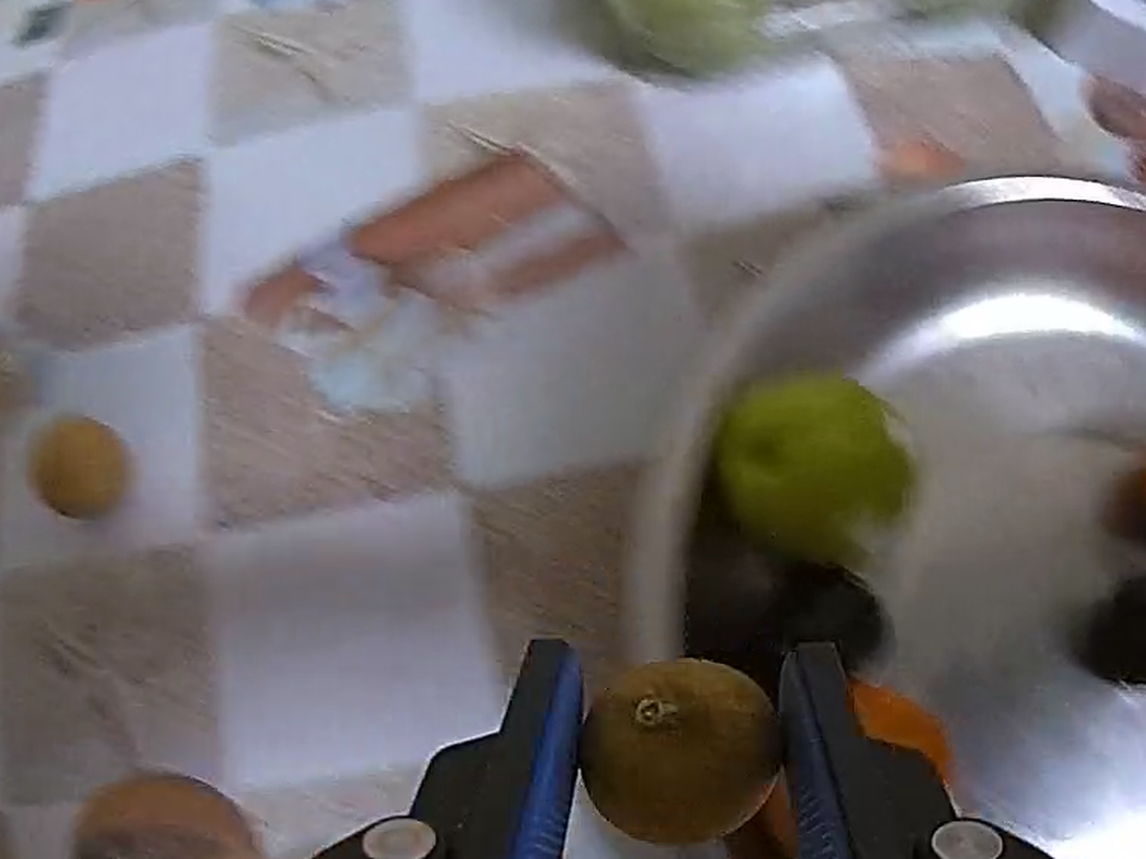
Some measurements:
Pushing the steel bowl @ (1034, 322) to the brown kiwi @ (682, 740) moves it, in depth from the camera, closer
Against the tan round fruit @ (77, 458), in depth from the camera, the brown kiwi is closer.
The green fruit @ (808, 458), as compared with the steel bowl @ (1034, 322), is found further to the left in the image.
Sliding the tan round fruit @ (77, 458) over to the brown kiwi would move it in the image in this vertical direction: down.
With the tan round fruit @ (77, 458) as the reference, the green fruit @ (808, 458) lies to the right in the picture.
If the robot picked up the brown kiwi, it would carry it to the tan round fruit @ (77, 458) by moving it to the left in the frame.
